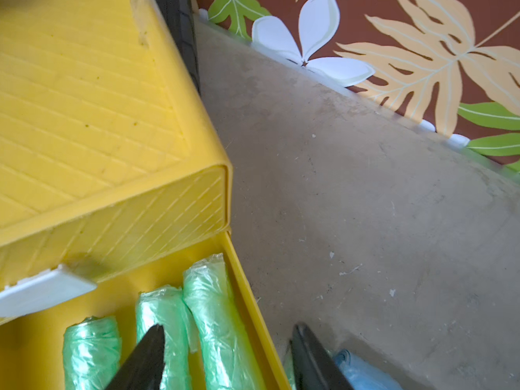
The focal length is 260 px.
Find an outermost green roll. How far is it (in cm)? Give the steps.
Pixel: (221, 321)
Endpoints: (200, 350), (248, 337)
Size in the image = √((248 - 200)² + (350 - 337)²) = 50 px
Actual size ≈ 3.3 cm
Depth = focal length × actual size / size in the image = 260 × 3.3 / 50 = 17.2 cm
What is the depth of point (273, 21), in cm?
45.6
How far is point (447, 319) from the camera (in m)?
0.279
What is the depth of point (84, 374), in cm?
16.1
